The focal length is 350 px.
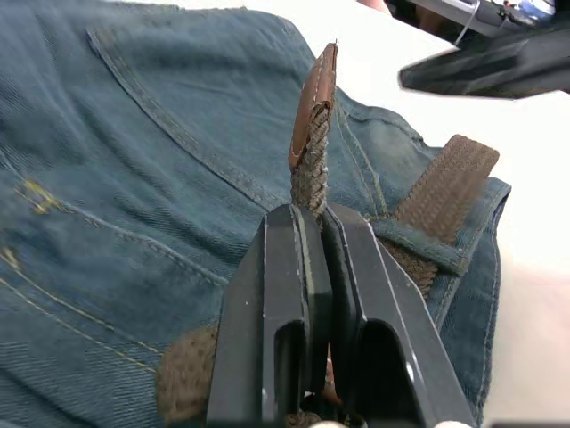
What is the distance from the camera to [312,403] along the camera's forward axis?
6.6 centimetres

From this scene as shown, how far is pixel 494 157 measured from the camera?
217mm

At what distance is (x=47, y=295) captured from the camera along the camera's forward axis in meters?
0.12

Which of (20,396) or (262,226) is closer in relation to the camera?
(262,226)

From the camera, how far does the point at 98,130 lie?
182mm

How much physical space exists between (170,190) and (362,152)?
0.444 ft

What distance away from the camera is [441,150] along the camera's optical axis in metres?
0.22

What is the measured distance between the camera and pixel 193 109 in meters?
0.22

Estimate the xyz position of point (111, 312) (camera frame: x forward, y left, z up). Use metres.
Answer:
(0.125, 0.061, -0.036)

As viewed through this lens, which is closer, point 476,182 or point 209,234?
point 209,234

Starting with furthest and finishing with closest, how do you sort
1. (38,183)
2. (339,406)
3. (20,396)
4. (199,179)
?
1. (199,179)
2. (38,183)
3. (20,396)
4. (339,406)

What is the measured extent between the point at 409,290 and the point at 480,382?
0.11 m

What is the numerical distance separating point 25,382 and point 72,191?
78 mm

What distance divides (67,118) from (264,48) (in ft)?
0.53

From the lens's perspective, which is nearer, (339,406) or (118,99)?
(339,406)

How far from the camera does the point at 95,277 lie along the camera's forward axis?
0.13m

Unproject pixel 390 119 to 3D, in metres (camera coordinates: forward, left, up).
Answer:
(0.275, -0.085, 0.073)

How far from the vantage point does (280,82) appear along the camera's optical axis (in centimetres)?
27.8

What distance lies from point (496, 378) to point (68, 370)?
17.6 cm

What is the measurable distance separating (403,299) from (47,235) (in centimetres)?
13.5

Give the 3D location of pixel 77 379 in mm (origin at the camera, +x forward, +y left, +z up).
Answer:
(111, 66, -53)

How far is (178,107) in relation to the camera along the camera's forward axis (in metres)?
0.22

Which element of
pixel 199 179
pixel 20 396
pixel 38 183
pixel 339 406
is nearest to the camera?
pixel 339 406
